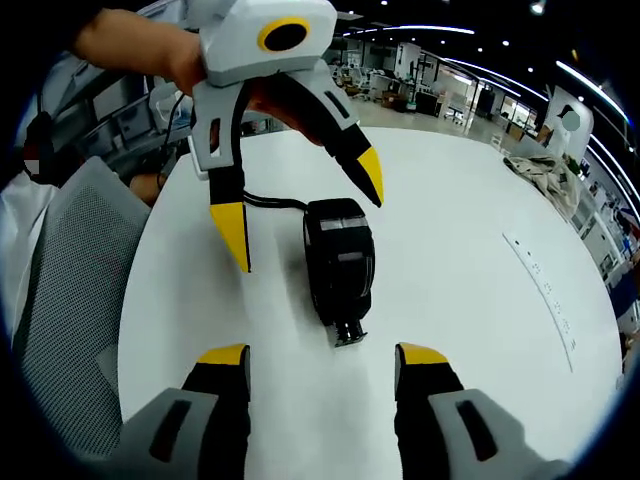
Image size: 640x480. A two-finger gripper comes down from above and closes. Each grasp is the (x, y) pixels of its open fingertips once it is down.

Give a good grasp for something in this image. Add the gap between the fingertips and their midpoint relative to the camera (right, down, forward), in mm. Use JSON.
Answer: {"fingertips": [[299, 273], [380, 258]], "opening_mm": 63, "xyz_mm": [13, 14, 155]}

